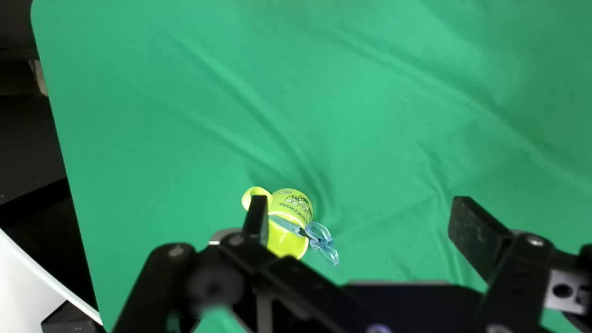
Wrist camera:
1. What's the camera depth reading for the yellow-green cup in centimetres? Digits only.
51.1
